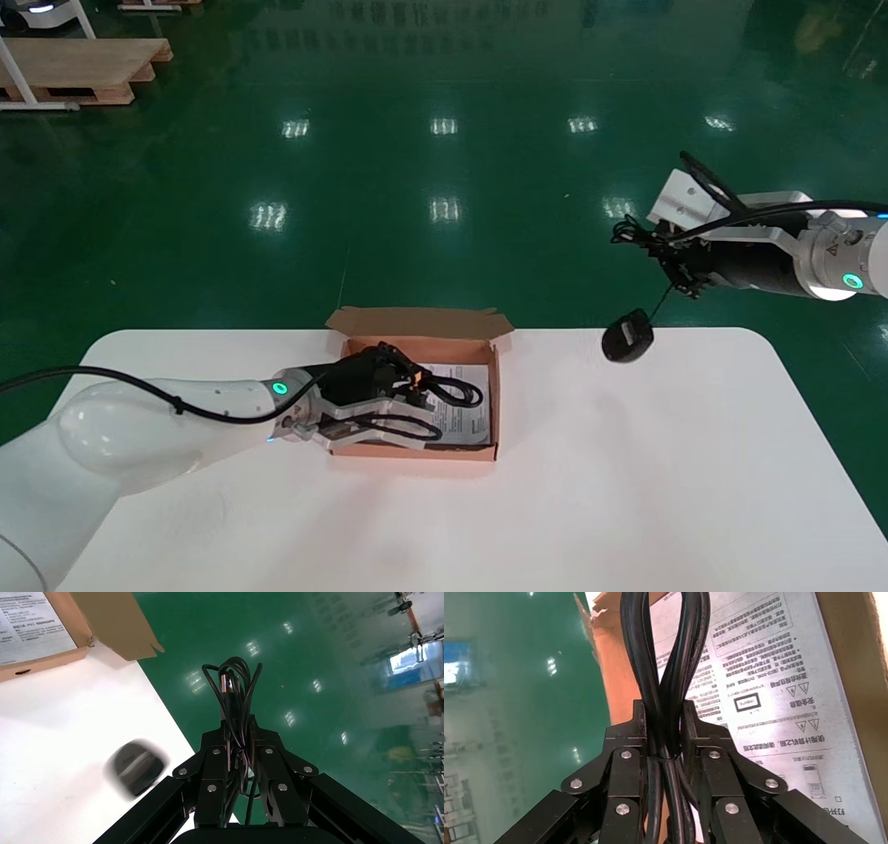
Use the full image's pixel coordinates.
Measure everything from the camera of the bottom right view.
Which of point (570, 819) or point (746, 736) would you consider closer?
point (570, 819)

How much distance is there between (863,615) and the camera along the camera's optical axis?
175 mm

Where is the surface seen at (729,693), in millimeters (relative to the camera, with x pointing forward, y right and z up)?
(240, 44, 18)

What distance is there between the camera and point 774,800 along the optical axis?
4.03 inches

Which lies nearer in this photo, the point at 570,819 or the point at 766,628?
the point at 570,819

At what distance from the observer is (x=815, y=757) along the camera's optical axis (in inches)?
8.16

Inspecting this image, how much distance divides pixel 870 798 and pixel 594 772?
156mm

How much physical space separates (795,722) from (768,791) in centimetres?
11.7

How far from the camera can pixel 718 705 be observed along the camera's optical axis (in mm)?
249

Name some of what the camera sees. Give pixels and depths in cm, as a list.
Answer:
- printed leaflet (773, 670): 21.4 cm

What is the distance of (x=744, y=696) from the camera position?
23.2 centimetres

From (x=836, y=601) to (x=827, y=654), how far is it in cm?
2.8

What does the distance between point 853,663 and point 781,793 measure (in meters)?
0.11

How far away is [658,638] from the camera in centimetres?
27.9

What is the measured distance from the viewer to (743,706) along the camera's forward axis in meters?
0.23

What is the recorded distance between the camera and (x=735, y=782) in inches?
4.23

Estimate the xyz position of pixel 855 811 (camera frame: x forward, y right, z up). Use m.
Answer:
(0.197, 0.106, -0.052)

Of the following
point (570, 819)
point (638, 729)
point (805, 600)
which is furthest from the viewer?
point (805, 600)
